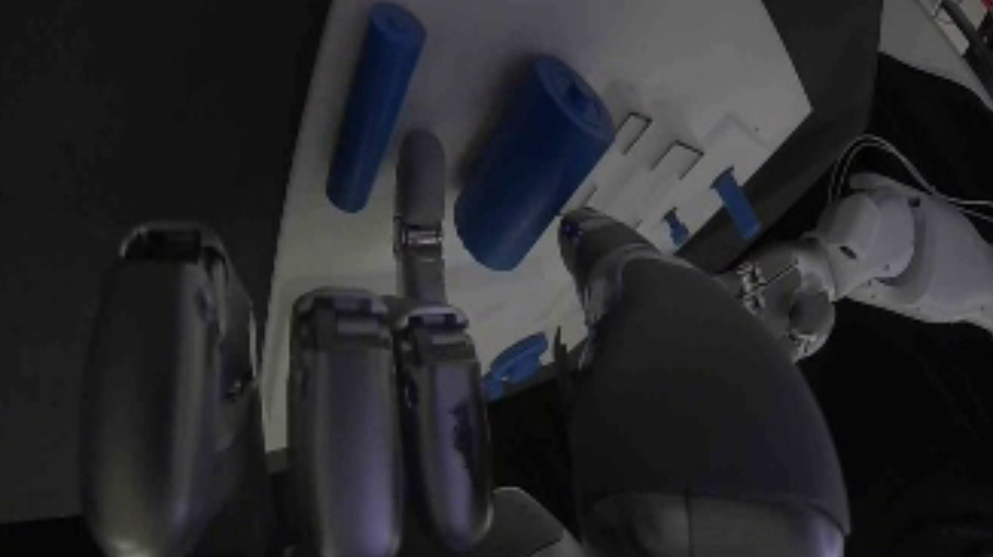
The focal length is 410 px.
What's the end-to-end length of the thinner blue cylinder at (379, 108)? Around 0.047 m, longest side.
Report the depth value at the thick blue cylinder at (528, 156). 0.107 m or so.
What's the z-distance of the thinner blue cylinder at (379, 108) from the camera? Somewhere near 0.089 m.
